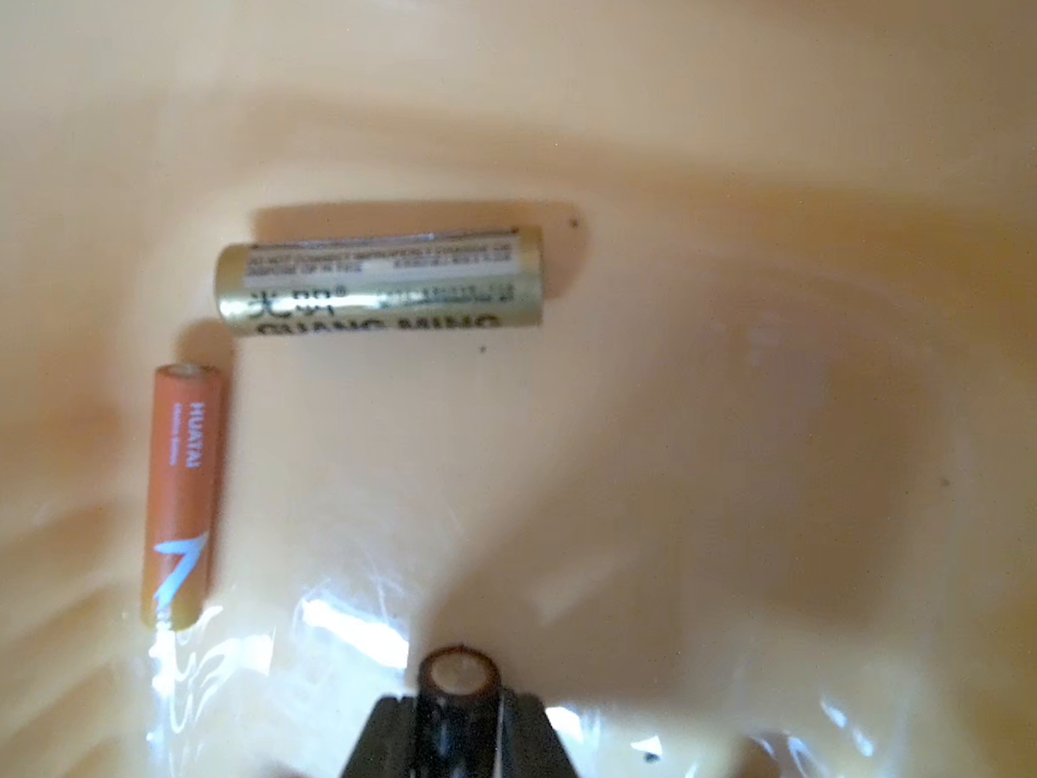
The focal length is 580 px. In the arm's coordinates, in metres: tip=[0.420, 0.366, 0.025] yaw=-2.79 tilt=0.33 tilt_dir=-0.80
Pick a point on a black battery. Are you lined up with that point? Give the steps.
Black battery: pixel (455, 741)
Where the gripper would land: (449, 727)
Offset right in the image ≈ 0.002 m
Offset up in the image ≈ 0.006 m, after correcting for the viewing angle (in raw pixels, the point is below the landing spot)
Image right, in the arm's axes = (cos(yaw), sin(yaw)) = (cos(-2.79), sin(-2.79)) = (-0.939, -0.344)
Image up, in the arm's axes = (-sin(yaw), cos(yaw)) = (0.344, -0.939)
Move = offset right · image right + offset up · image up = 0.002 · (-0.939, -0.344) + 0.006 · (0.344, -0.939) = (0.000, -0.006) m
Target = tip + move = (0.420, 0.366) + (0.000, -0.006) = (0.420, 0.360) m
Length of the move = √(0.000² + (-0.006)²) = 0.006 m
Lined up (within 0.02 m)? 0.006 < 0.02, so yes
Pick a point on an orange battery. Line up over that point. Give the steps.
Orange battery: pixel (182, 494)
Where the gripper would land: (449, 727)
Offset right in the image ≈ -0.046 m
Offset up in the image ≈ 0.035 m
Image right, in the arm's axes = (cos(yaw), sin(yaw)) = (cos(-2.79), sin(-2.79)) = (-0.939, -0.344)
Image up, in the arm's axes = (-sin(yaw), cos(yaw)) = (0.344, -0.939)
Move = offset right · image right + offset up · image up = -0.046 · (-0.939, -0.344) + 0.035 · (0.344, -0.939) = (0.055, -0.017) m
Target = tip + move = (0.420, 0.366) + (0.055, -0.017) = (0.475, 0.349) m
Length of the move = √(0.055² + (-0.017)²) = 0.058 m
Lined up already (within 0.02 m)? 0.058 ≥ 0.02, so no
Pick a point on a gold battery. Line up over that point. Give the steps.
Gold battery: pixel (380, 288)
Where the gripper would land: (449, 727)
Offset right in the image ≈ -0.010 m
Offset up in the image ≈ 0.066 m
Image right, in the arm's axes = (cos(yaw), sin(yaw)) = (cos(-2.79), sin(-2.79)) = (-0.939, -0.344)
Image up, in the arm's axes = (-sin(yaw), cos(yaw)) = (0.344, -0.939)
Move = offset right · image right + offset up · image up = -0.010 · (-0.939, -0.344) + 0.066 · (0.344, -0.939) = (0.032, -0.059) m
Target = tip + move = (0.420, 0.366) + (0.032, -0.059) = (0.452, 0.307) m
Length of the move = √(0.032² + (-0.059)²) = 0.067 m
Lined up already (within 0.02 m)? 0.067 ≥ 0.02, so no
